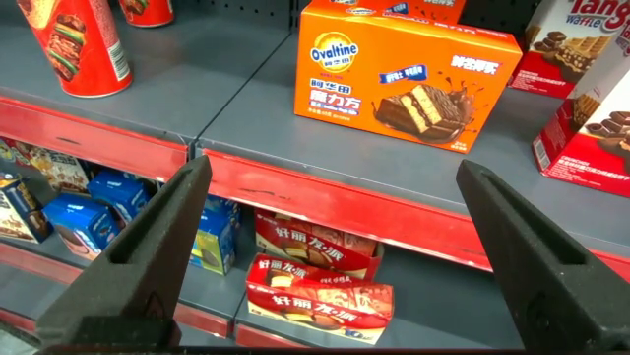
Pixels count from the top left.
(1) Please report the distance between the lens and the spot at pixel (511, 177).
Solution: 31.0 centimetres from the camera.
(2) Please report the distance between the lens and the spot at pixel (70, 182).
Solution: 71.1 centimetres from the camera.
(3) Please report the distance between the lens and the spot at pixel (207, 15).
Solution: 51.6 centimetres from the camera.
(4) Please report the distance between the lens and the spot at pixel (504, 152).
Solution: 33.7 centimetres from the camera.
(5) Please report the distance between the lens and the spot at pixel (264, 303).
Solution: 56.9 centimetres from the camera.
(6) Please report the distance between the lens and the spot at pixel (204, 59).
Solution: 41.2 centimetres from the camera.
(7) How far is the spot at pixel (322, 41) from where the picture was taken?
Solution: I'd say 27.7 centimetres.
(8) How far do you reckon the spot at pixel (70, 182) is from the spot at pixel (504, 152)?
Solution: Around 82.4 centimetres.
